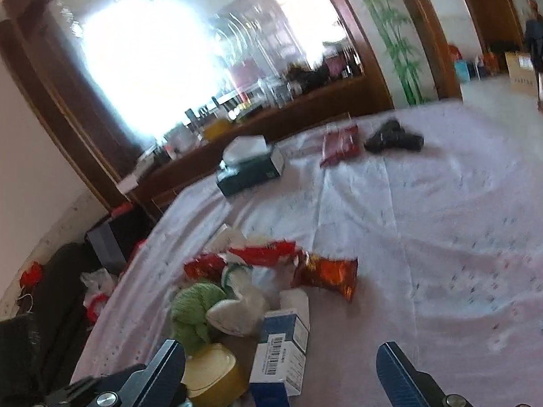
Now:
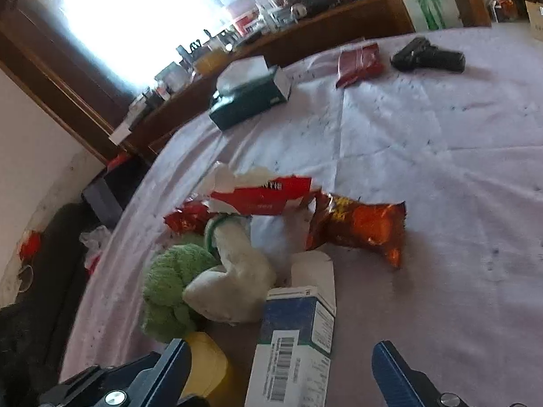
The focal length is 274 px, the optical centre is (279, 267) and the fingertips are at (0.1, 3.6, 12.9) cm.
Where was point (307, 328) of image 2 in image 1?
[290, 332]
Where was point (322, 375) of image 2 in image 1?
[300, 364]
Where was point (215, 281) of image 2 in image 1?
[230, 305]
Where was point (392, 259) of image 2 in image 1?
[347, 294]
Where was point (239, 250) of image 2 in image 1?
[246, 287]
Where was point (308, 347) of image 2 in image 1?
[291, 342]
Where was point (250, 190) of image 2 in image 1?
[255, 249]
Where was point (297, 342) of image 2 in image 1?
[284, 339]
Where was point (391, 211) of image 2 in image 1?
[346, 264]
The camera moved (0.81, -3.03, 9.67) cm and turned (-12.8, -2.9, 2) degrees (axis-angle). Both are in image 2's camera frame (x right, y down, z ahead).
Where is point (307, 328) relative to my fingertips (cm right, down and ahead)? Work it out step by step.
Match in image 1: (290, 332)
Lens distortion: small
Without the rotation = (290, 332) rotated by (12.8, 2.9, -2) degrees = (305, 269)
Parallax in y = 269 − 328 = -59 px
Pixels from centre = 269 − 267 = 2 px
Depth = (focal length × move down − pixels from centre × move ahead) / parallax = (274 × (-3.03) − 2 × 9.67) / (-59) = (-830.22 − 19.34) / (-59) = -849.56 / (-59) = 14.4 cm
Right of the camera = (x − centre x) × depth / focal length = (307 − 279) × 14.4 / 274 = 1.5 cm
Down from the camera = (y − centre y) × depth / focal length = (328 − 267) × 14.4 / 274 = 3.2 cm
From the fingertips = (right, down, depth) − fingertips = (1.5, 3.2, 14.4) − (0.1, 3.6, 12.9) = (1.4, -0.4, 1.5) cm
Between the fingers? no
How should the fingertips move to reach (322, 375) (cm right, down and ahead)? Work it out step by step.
Match in image 1: (300, 364)
Lens distortion: small
Without the rotation = (300, 364) rotated by (12.8, 2.9, -2) degrees = (315, 299)
Parallax in y = 299 − 375 = -76 px
Pixels from centre = 299 − 267 = 32 px
Depth = (focal length × move down − pixels from centre × move ahead) / parallax = (274 × (-3.03) − 32 × 9.67) / (-76) = (-830.22 − 309.44) / (-76) = -1139.66 / (-76) = 15.0 cm
Right of the camera ≈ 2.5 cm
Down from the camera ≈ 6.3 cm
From the fingertips = (right, down, depth) − fingertips = (2.5, 6.3, 15.0) − (0.1, 3.6, 12.9) = (2.4, 2.7, 2.1) cm
Between the fingers? no
